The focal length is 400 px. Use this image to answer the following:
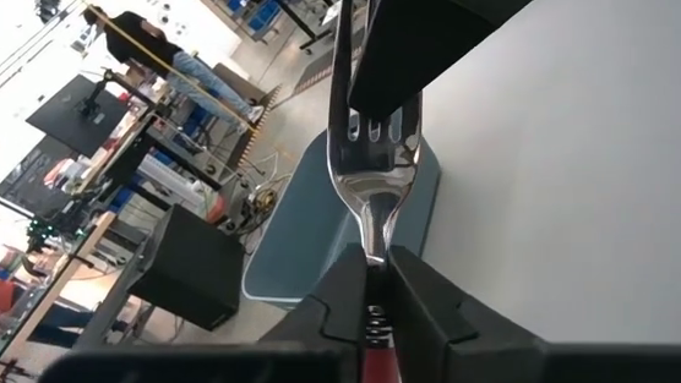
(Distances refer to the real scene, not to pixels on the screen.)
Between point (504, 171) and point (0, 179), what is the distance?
17.580 ft

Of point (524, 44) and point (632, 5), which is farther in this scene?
point (524, 44)

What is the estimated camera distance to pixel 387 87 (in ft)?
0.33

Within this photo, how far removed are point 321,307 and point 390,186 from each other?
0.156 feet

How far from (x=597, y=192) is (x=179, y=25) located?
578.1 centimetres

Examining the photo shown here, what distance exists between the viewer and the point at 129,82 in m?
3.02

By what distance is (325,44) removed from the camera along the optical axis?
4.30m

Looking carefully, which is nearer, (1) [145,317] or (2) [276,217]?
(2) [276,217]

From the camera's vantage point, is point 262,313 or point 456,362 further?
point 262,313

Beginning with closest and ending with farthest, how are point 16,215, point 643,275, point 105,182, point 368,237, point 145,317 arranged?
point 368,237 → point 643,275 → point 145,317 → point 105,182 → point 16,215

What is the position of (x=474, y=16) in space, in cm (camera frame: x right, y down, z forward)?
(3.0, -3.9, 8.8)

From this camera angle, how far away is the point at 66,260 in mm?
2309

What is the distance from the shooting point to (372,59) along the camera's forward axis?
9.7cm

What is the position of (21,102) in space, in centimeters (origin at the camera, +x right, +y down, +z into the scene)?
(-353.4, -99.0, 434.6)

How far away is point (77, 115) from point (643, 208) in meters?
3.24

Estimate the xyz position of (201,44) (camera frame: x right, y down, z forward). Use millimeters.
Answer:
(-1851, -1958, 5261)

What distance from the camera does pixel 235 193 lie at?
3.40m

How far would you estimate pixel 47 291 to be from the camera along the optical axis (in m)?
2.16

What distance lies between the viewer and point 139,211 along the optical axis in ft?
10.65

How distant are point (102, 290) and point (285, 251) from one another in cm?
295.3

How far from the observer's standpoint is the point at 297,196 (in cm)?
41.3

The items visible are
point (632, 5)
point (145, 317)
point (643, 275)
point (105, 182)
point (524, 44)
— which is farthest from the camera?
point (105, 182)

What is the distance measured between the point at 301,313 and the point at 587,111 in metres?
0.31
